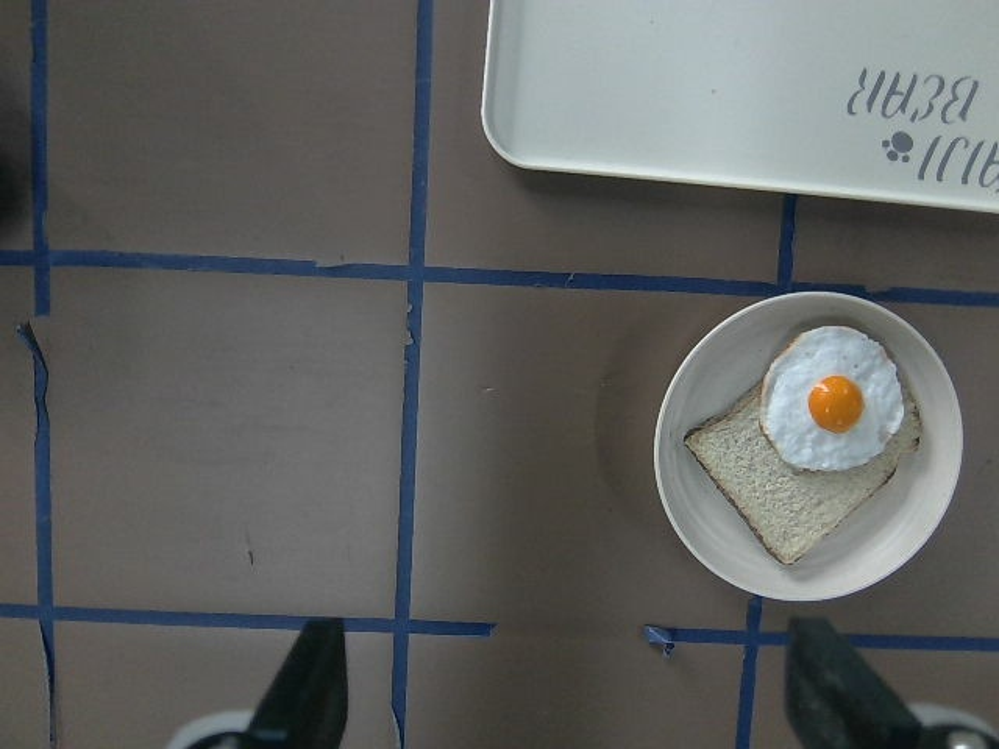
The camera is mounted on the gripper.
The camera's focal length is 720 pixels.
[request] Looking at this frame, how far are the fingertips from the plate seen at x=890, y=529? (Unit: meters) No need to be exact.
[reply] 0.40 m
